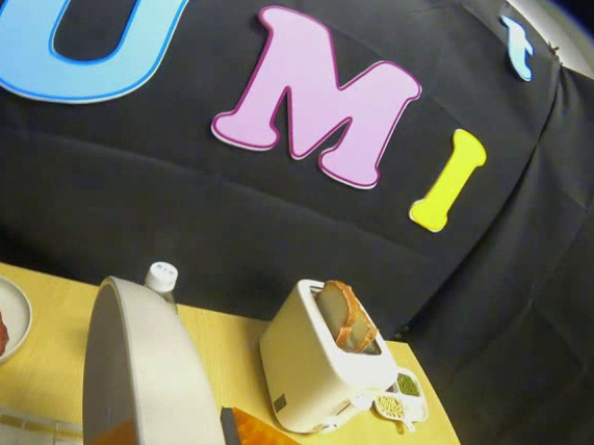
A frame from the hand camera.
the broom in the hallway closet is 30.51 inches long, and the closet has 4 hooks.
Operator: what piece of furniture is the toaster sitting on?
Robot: table
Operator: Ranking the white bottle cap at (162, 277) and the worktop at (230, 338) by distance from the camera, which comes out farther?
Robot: worktop
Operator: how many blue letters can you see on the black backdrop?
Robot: there are two blue letters in view.
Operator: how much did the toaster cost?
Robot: can't tell from the photo
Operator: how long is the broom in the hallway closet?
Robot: the broom is 30.51 inches long.
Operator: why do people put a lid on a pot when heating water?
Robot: it keeps the heat in so the water boils faster.
